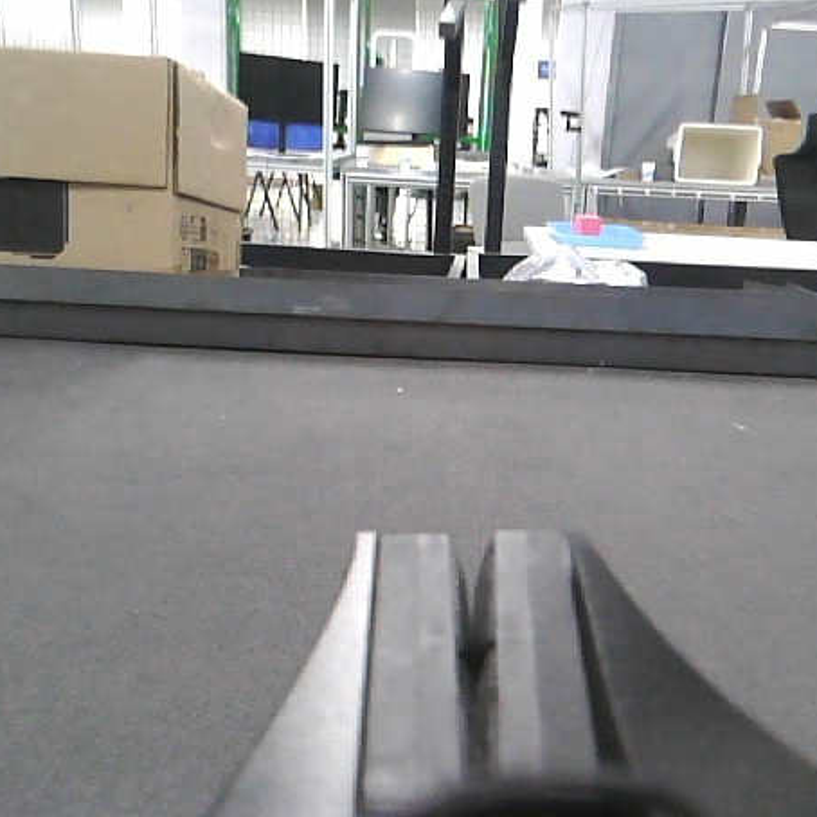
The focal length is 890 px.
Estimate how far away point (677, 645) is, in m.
0.454
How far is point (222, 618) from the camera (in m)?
0.438
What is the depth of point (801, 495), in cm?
62.0
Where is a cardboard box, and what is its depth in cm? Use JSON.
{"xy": [63, 159], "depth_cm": 89.7}
